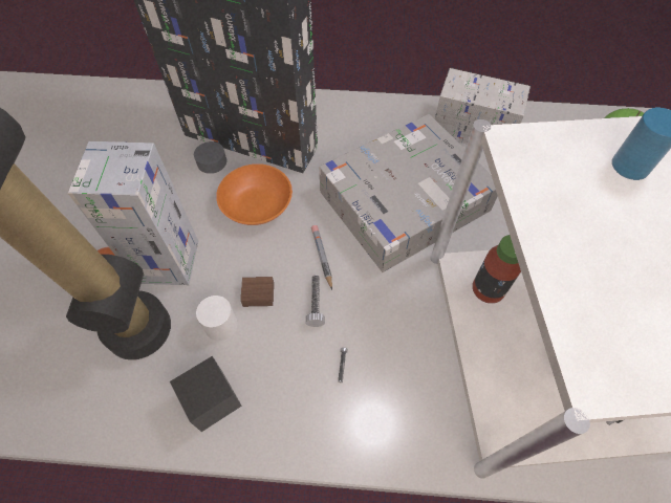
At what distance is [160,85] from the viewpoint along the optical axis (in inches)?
32.76

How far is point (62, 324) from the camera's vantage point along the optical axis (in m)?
0.609

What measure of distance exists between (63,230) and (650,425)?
0.620 meters

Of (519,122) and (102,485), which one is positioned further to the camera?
(102,485)

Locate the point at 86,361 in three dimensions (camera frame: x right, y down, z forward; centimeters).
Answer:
(-29.6, 13.0, 58.5)

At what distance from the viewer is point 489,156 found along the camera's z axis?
43.6 centimetres

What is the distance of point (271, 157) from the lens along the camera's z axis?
73.0 centimetres

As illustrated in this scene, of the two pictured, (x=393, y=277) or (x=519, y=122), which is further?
(x=519, y=122)

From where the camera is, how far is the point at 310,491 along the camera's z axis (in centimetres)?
136.5

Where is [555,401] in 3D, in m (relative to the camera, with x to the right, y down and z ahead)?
(0.246, 0.168, 0.545)

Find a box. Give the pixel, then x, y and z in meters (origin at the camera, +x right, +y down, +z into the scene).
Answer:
[403, 190], at (0.089, -0.081, 0.643)

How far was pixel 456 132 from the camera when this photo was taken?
2.456 feet

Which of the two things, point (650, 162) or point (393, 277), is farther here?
point (393, 277)

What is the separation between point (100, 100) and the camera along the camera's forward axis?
814 mm

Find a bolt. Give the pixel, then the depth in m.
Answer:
(315, 314), 0.589 m

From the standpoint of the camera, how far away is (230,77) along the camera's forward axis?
0.623 m

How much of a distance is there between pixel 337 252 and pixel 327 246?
0.015 meters

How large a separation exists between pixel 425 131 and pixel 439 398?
0.366 metres

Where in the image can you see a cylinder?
(210, 157)

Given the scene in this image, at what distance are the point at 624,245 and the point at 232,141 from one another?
21.43 inches
